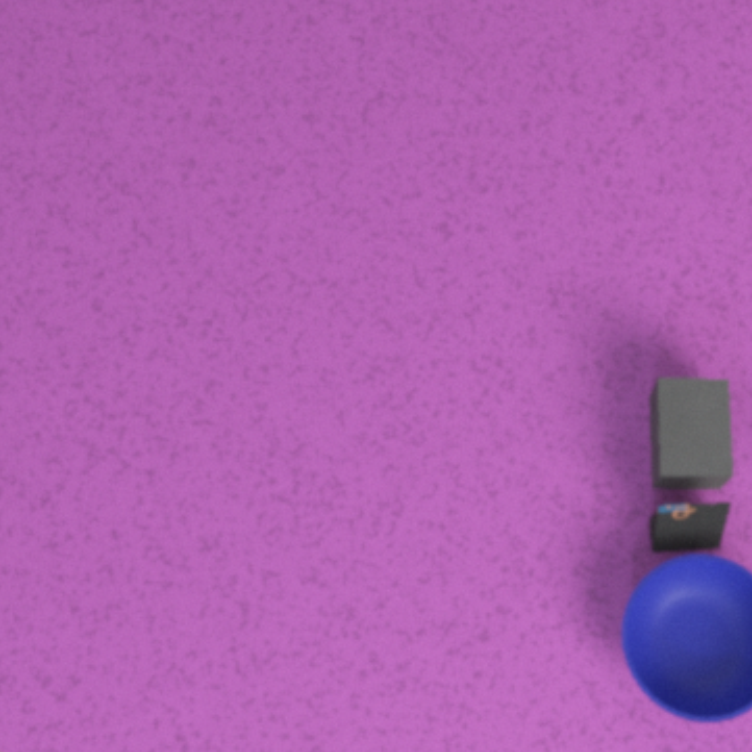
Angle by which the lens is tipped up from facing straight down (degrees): 17
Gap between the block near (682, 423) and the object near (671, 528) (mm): 16
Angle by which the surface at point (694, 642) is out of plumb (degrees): 90
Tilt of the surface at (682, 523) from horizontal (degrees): 68
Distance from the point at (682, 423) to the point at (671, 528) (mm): 59
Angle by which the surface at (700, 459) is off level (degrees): 0
